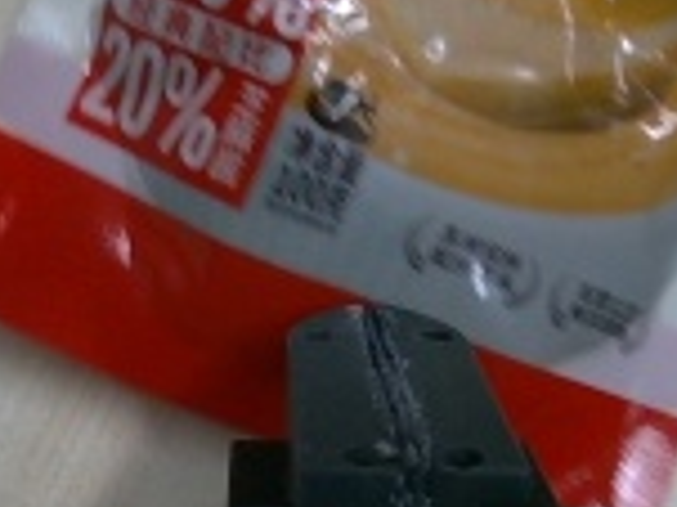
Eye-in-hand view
By my estimate, point (x=674, y=199) is 119 mm from the camera.
From the viewpoint of this photo, point (x=262, y=356) is 111 mm away.
From point (x=396, y=423) to point (x=20, y=56) it is 65 mm.
The distance from the camera to point (x=558, y=168) is 117 mm.
Looking at point (x=396, y=423) and point (x=347, y=6), the one further back is point (x=347, y=6).
